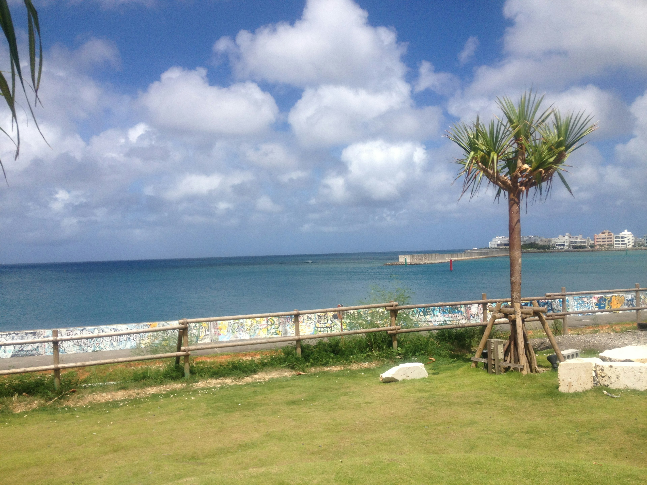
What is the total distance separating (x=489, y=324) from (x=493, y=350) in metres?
0.50

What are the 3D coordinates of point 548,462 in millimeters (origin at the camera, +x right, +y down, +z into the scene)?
(2046, 2007, 4375)

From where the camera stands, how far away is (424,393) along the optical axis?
287 inches

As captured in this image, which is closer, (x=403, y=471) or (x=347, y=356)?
(x=403, y=471)

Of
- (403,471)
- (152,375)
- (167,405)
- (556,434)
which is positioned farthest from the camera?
(152,375)

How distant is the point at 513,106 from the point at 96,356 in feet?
46.5

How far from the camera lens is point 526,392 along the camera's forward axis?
6848 mm

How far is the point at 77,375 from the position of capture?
29.4ft

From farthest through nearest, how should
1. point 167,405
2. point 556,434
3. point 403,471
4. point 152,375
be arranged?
point 152,375 > point 167,405 > point 556,434 > point 403,471

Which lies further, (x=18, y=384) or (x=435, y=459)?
(x=18, y=384)

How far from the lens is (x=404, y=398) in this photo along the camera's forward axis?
7.10 metres

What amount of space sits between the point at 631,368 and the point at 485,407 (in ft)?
6.58

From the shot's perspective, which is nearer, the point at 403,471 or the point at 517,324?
the point at 403,471

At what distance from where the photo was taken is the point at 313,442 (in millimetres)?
5488

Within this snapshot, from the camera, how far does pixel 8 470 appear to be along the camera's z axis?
16.8 ft

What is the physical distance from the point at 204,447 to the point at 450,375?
4511 millimetres

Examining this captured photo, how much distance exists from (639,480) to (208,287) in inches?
2730

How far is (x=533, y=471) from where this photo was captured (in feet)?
13.8

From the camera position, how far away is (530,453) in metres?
4.73

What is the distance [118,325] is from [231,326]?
4383mm

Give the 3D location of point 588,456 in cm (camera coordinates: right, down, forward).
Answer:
(250, 203, 455)

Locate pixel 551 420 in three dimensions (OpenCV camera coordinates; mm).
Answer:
(2689, 2104, 5680)

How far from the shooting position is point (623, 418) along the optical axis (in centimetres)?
552
